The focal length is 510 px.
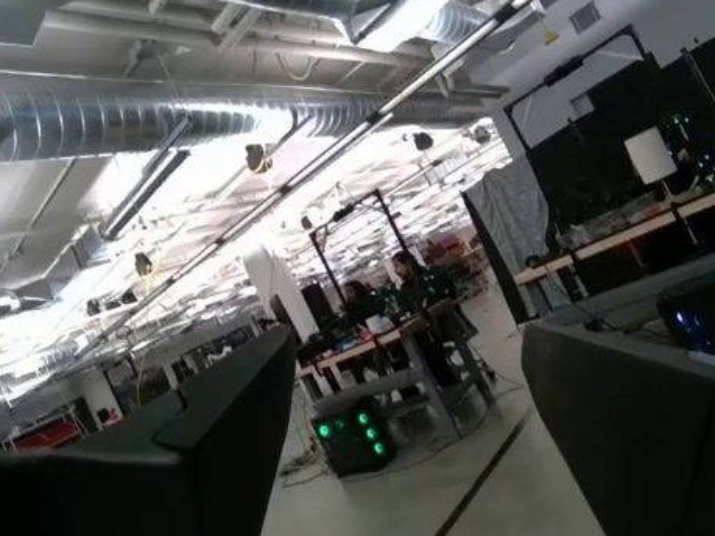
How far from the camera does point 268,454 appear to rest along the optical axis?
0.088m

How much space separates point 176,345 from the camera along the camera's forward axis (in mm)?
5323

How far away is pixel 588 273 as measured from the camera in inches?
110.70

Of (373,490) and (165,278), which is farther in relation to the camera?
(165,278)

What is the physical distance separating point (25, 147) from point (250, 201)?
2.900 meters

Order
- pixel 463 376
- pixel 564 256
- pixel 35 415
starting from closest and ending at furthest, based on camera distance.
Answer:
1. pixel 564 256
2. pixel 463 376
3. pixel 35 415

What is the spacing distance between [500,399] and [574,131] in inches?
78.20

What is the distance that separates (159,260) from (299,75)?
8.123 feet

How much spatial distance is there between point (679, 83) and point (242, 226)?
4.050 meters

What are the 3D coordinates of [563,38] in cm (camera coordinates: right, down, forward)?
(155.3, -173.5, 375.4)

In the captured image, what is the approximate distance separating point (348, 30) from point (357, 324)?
2.074m

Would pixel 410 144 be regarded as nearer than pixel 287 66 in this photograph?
No

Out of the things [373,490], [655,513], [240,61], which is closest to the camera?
[655,513]

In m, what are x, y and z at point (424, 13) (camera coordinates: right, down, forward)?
(0.442, -1.681, 3.303)

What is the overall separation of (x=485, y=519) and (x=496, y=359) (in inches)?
99.72

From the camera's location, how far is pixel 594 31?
3611 mm

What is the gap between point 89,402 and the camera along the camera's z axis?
5.048m

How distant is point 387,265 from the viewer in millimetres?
4307

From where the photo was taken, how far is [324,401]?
4.025 meters

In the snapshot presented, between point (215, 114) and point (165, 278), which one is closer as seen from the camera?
point (215, 114)

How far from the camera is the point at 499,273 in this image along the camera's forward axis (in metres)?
5.751

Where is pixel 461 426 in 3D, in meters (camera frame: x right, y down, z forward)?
(0.752, 1.137, 3.647)

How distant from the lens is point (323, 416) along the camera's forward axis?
382.4 cm
